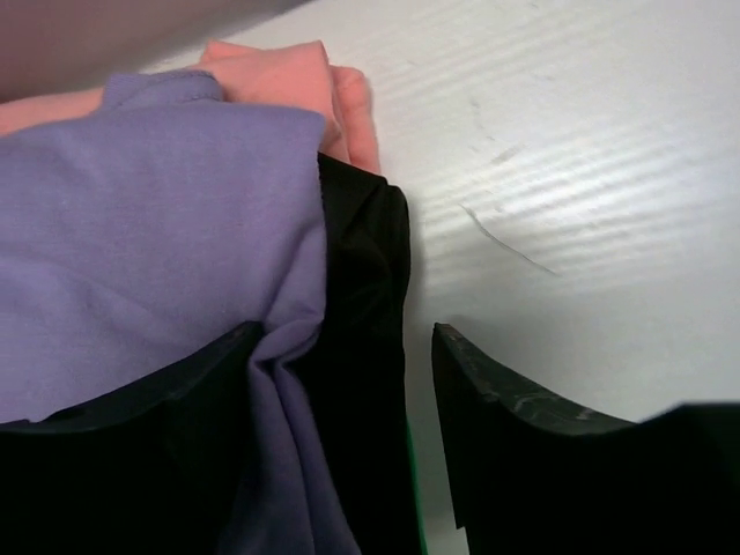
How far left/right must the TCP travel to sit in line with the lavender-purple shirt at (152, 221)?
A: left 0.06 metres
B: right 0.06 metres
A
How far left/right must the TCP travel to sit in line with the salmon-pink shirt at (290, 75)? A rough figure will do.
Left 0.02 metres
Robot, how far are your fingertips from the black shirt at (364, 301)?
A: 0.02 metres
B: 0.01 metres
A
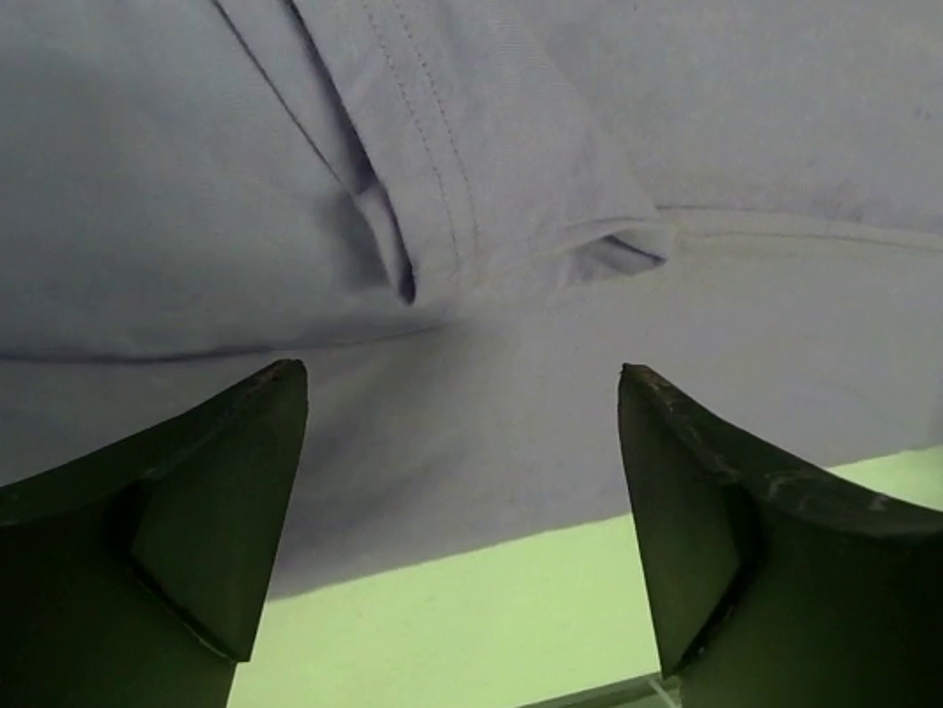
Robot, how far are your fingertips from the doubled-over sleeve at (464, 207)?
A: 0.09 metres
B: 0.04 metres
B
